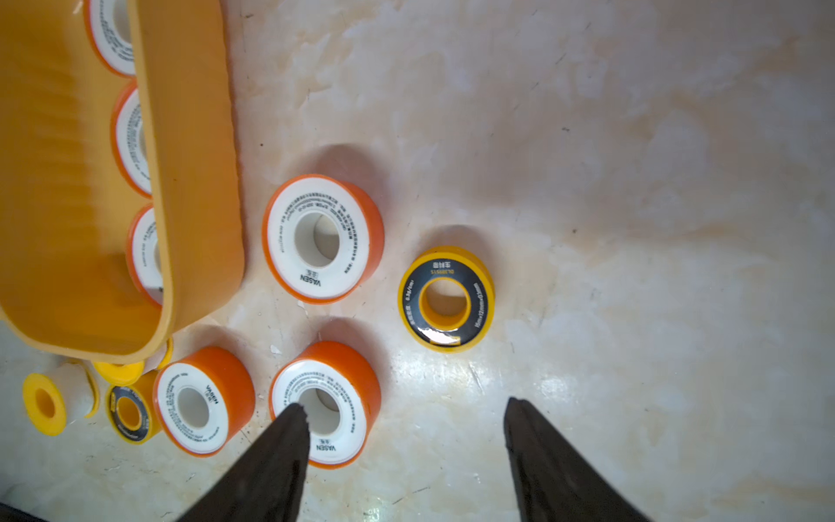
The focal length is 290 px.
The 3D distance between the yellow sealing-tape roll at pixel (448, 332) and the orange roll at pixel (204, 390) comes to 19 centimetres.
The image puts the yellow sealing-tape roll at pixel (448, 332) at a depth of 17 centimetres.
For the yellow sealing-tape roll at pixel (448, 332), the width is 5 centimetres.
